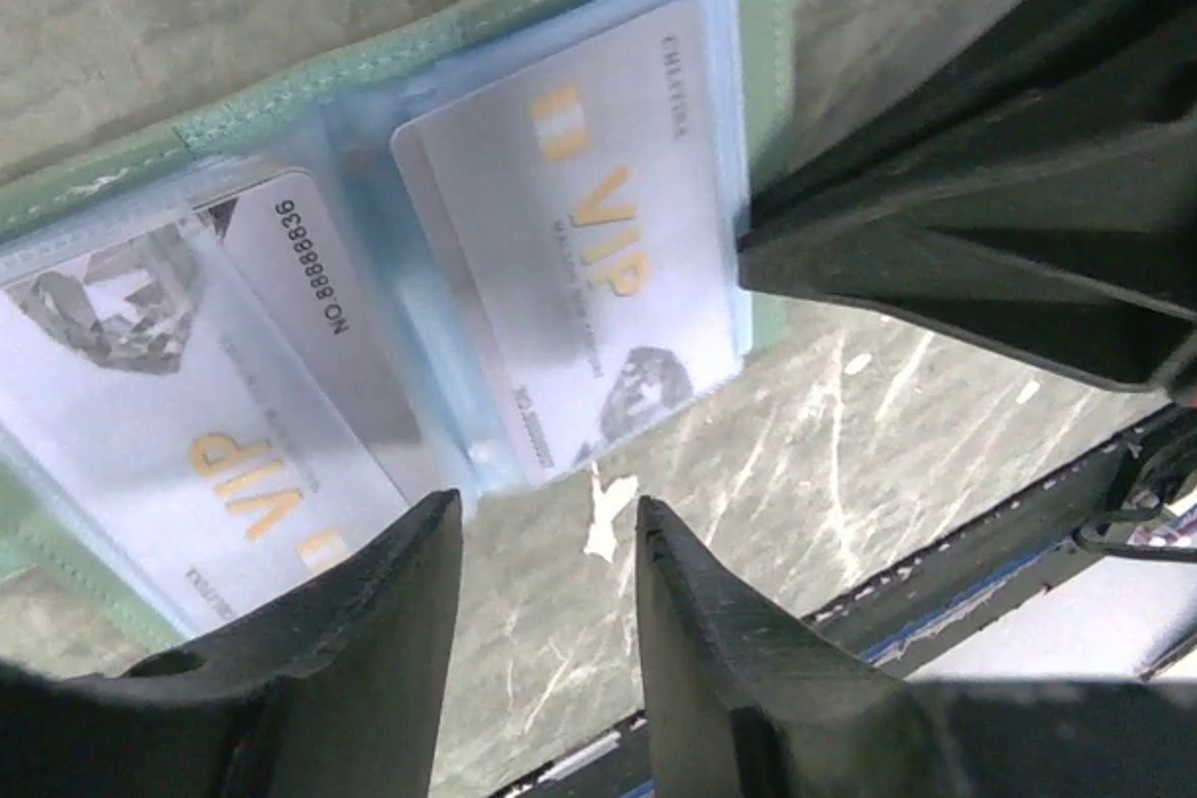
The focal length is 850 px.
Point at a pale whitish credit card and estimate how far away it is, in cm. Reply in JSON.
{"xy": [559, 170], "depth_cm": 14.2}
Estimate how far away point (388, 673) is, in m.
0.09
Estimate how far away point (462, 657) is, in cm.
23.9
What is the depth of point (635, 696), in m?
0.31
